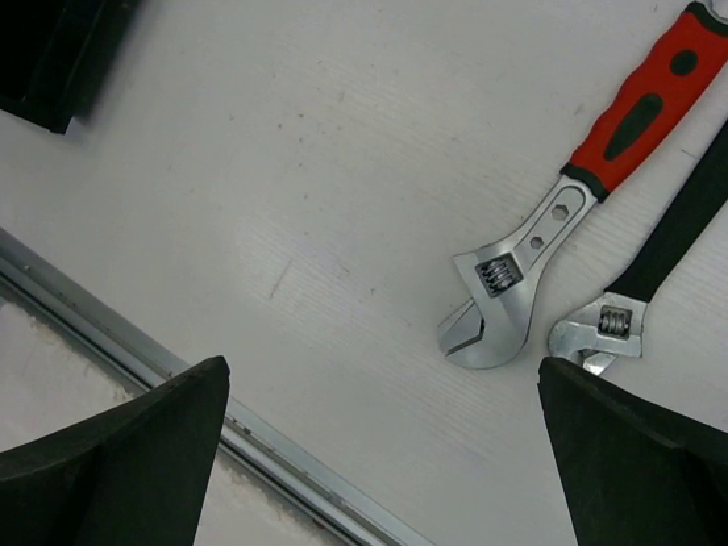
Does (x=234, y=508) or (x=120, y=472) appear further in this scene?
(x=234, y=508)

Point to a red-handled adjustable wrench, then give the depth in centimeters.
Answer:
(579,195), 27.7 centimeters

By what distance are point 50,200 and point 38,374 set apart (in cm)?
13.0

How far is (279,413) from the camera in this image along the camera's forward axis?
340mm

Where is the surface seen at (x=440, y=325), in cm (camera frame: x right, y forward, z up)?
(4.5, 30.1, -3.1)

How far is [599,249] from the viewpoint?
28.3cm

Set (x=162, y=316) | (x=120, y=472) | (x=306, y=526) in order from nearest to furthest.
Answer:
1. (x=120, y=472)
2. (x=306, y=526)
3. (x=162, y=316)

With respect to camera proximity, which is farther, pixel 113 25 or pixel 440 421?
pixel 113 25

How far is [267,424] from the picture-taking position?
0.343 meters

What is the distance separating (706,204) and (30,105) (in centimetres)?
40.8

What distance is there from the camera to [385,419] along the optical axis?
1.047ft

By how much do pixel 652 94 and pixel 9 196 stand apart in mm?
445

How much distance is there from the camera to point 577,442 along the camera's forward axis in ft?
0.378

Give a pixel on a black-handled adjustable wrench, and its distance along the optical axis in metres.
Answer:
(685, 228), 0.265 metres

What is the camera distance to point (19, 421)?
15.62 inches

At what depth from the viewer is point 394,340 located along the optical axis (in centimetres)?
31.7

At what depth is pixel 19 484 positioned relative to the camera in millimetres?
67

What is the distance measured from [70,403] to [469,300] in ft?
0.982

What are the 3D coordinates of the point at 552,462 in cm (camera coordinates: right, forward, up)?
(10.9, 28.9, -11.0)
